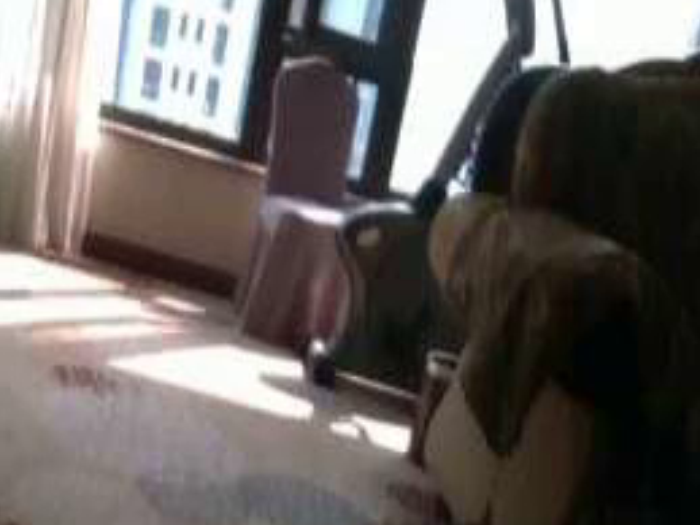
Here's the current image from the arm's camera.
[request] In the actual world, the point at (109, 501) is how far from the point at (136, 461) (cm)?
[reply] Close to 25.4 cm.
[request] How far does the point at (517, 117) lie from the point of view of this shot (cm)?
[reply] The camera is 246.6 cm from the point at (517, 117).
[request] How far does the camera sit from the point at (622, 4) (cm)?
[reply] Its depth is about 443.4 cm.
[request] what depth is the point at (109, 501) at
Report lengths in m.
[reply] Around 1.883 m.
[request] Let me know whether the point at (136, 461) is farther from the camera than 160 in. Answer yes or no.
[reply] No
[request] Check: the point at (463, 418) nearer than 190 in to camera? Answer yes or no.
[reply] Yes
